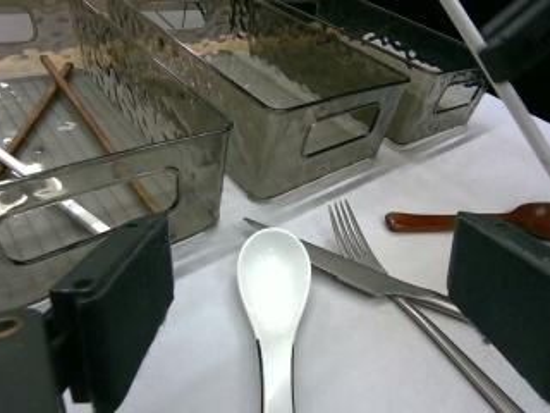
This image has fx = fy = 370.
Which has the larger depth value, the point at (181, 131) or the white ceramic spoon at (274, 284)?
point at (181, 131)
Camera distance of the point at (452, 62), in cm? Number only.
43.8
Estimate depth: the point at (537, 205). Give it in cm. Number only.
30.4
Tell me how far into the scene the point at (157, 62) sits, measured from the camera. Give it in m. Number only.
0.247
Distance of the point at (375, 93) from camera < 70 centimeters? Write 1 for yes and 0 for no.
1
